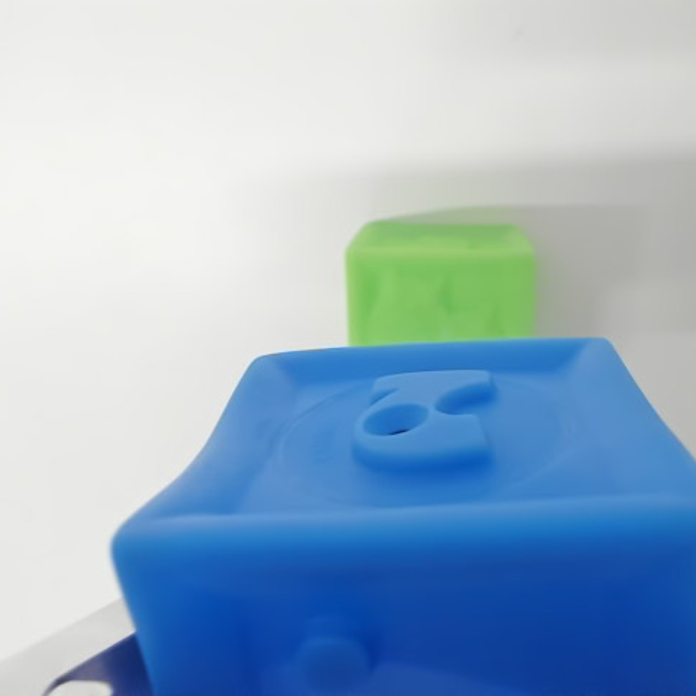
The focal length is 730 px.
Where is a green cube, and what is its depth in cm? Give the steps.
Position in the image: (427, 282)
Edge pixels: (349, 283), (534, 276)
Size in the image = sqrt((534 - 349)**2 + (283 - 276)**2) = 185 px
Real size ~ 5.2 cm
Distance from the camera = focal length * real size / size in the image = 730 * 5.2 / 185 = 20.5 cm
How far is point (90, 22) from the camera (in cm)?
23.6
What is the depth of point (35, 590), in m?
0.294
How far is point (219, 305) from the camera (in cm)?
26.2
